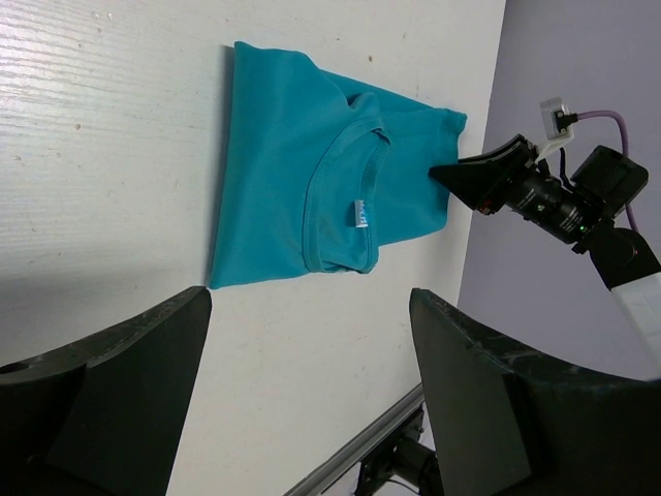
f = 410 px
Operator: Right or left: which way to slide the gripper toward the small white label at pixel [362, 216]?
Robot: Right
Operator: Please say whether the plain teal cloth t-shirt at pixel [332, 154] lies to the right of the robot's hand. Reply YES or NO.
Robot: YES
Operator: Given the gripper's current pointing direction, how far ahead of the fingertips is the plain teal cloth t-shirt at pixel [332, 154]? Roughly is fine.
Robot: 20 cm
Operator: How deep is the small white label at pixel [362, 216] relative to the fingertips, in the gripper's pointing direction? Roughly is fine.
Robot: 19 cm
